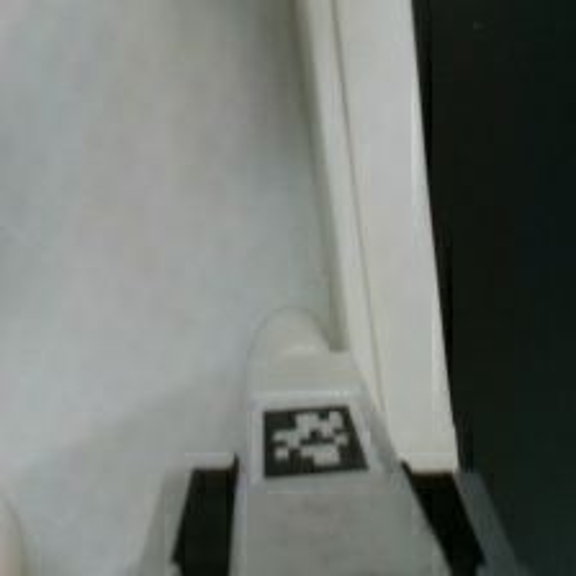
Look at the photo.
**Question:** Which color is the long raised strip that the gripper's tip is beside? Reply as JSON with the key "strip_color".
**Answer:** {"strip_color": "white"}

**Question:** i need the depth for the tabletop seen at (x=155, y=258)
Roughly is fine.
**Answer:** 137mm

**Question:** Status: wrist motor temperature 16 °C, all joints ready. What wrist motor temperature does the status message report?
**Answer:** The wrist motor temperature is reported as 16 °C.

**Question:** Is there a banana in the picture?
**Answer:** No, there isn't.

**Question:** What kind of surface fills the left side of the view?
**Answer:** A smooth, pale surface.

